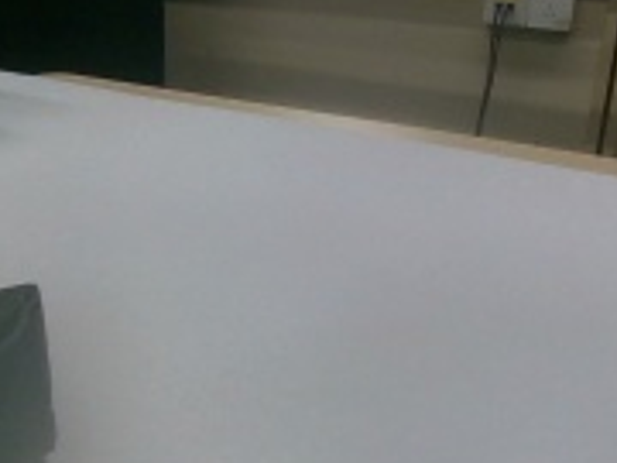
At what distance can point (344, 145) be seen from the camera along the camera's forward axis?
0.486m

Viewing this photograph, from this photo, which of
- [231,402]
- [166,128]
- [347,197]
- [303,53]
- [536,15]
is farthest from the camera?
[303,53]

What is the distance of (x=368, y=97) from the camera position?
165.2 centimetres

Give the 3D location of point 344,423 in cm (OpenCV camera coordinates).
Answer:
(1.1, 6.0, 23.2)

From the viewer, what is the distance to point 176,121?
53.8cm

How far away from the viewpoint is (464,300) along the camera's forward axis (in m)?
0.302

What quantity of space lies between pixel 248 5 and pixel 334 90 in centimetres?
27.6

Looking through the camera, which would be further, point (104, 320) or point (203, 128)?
point (203, 128)

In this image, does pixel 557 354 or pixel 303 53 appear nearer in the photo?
pixel 557 354

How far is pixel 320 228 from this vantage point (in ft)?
1.212

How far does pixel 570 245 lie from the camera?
1.148 feet

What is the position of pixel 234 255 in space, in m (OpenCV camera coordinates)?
(-0.033, 0.011, 0.340)

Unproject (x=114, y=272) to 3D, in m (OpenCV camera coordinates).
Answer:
(-0.084, 0.018, 0.326)

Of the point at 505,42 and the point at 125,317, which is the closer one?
the point at 125,317

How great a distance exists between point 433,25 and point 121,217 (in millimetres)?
1264

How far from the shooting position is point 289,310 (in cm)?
29.5

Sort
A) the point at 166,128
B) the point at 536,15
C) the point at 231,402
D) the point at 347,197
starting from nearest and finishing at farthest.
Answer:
the point at 231,402 → the point at 347,197 → the point at 166,128 → the point at 536,15

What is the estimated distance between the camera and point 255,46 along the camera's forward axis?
1.740 meters

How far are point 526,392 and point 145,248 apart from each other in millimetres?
186

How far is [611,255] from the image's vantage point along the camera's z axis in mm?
339

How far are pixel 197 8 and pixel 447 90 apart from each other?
25.08 inches

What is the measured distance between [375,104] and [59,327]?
1421mm

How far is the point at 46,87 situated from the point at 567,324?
1.595ft
